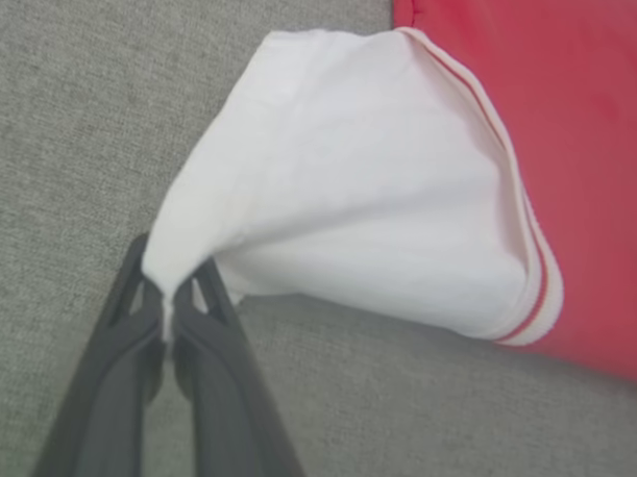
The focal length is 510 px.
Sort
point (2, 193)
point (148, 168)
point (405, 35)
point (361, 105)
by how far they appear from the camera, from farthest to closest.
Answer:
point (405, 35)
point (361, 105)
point (148, 168)
point (2, 193)

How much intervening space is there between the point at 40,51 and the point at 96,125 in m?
0.03

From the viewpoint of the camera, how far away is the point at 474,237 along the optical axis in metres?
0.16

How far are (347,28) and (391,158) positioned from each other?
8.4 centimetres

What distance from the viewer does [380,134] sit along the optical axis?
0.17 metres

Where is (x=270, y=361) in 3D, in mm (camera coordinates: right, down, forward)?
(-14, 36, 152)

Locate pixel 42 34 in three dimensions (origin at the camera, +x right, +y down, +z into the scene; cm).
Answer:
(-8.6, -6.5, 14.3)

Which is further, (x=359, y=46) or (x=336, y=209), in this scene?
(x=359, y=46)

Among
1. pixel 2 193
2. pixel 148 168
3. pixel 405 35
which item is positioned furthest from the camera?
pixel 405 35

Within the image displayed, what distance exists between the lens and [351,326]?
6.64 inches

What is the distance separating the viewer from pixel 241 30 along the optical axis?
18.7 centimetres

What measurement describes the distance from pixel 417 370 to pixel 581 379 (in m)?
0.07

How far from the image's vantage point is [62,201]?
0.433 feet

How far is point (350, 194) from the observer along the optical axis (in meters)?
0.15

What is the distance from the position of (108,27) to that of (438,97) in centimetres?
11.5

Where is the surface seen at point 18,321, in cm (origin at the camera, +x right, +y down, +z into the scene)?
(-7.6, 2.2, 11.8)

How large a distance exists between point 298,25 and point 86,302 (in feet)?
0.45

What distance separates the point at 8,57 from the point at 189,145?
62mm

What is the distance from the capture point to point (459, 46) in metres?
0.23

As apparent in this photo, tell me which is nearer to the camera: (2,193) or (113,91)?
(2,193)

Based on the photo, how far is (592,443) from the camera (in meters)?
0.20

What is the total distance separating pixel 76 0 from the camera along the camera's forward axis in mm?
154

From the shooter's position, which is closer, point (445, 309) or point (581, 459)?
point (445, 309)
